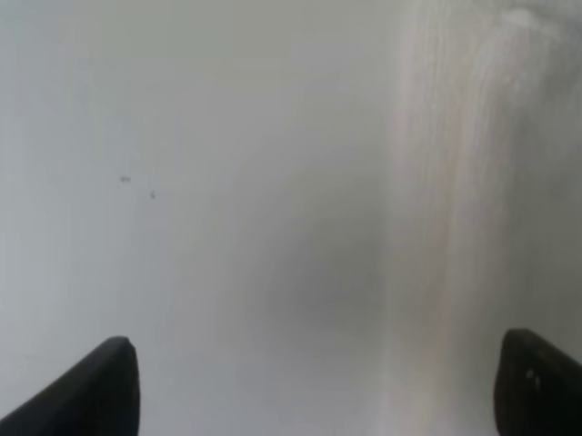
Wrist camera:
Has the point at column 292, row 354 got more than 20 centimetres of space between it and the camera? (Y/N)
N
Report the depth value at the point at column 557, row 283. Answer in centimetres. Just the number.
17.1
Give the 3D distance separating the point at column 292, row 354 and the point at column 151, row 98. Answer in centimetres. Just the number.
8.7
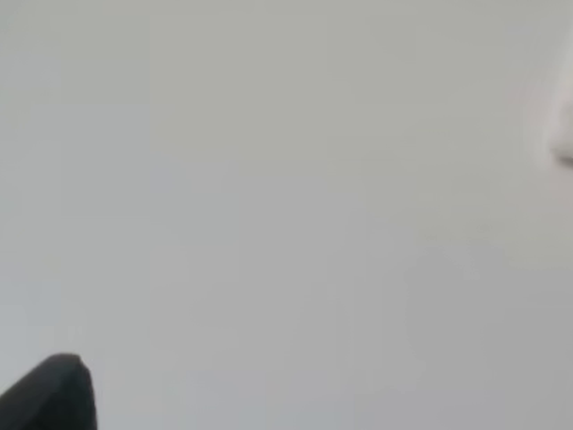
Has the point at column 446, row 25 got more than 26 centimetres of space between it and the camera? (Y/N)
Y
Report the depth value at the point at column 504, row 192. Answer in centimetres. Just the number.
44.5
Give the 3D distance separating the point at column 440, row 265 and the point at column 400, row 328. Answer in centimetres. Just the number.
4.2
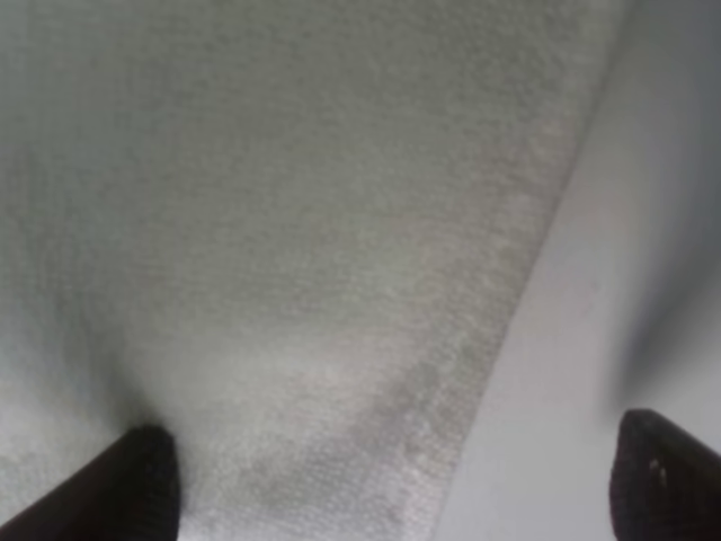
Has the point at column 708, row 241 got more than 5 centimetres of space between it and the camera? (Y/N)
Y
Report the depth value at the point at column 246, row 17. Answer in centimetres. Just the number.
8.8
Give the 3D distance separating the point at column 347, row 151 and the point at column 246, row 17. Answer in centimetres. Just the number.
2.2
